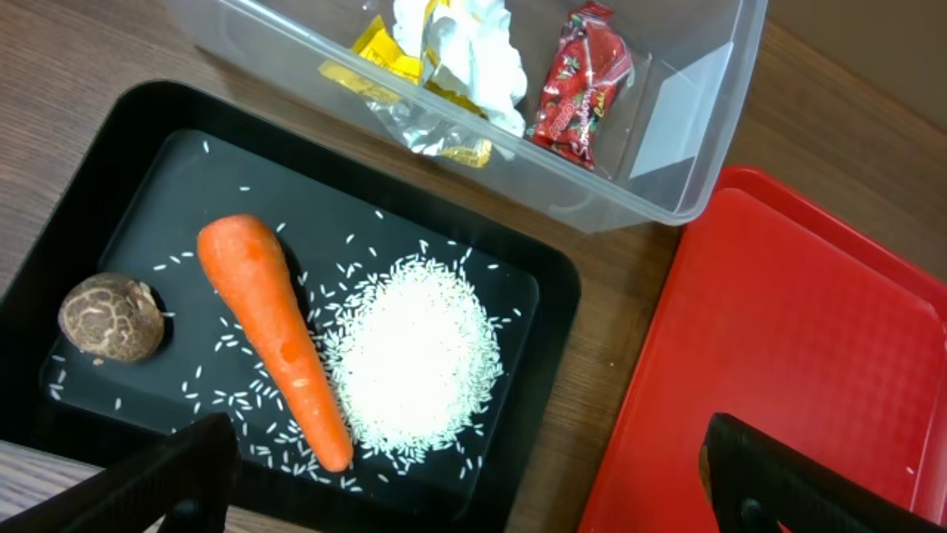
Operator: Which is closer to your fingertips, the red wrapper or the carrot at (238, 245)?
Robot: The carrot.
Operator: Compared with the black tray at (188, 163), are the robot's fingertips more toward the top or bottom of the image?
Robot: Bottom.
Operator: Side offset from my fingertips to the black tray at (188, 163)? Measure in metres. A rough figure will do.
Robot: Left by 0.17 metres.
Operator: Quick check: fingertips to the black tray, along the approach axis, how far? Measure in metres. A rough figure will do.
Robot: About 0.20 metres.
